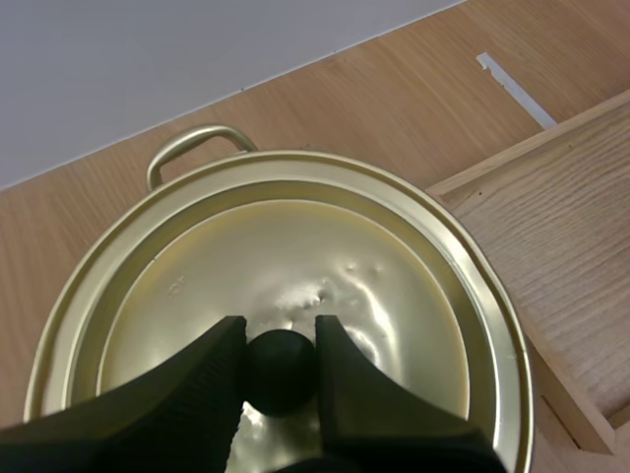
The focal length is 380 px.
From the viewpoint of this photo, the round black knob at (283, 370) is 4 in away.
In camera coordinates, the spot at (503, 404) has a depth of 5 in.
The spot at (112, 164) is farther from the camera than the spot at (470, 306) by 4 in.
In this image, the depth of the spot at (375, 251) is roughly 6 in.
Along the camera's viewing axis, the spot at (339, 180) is 7 in out.
